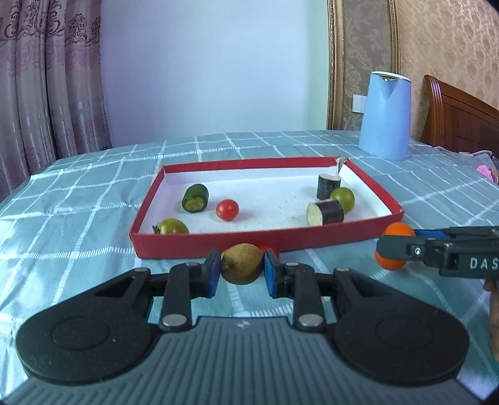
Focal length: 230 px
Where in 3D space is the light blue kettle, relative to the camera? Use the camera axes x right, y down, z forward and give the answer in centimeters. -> 36.8, -17.8, 50.3
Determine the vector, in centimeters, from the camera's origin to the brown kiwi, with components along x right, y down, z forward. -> -0.1, 3.9, 13.8
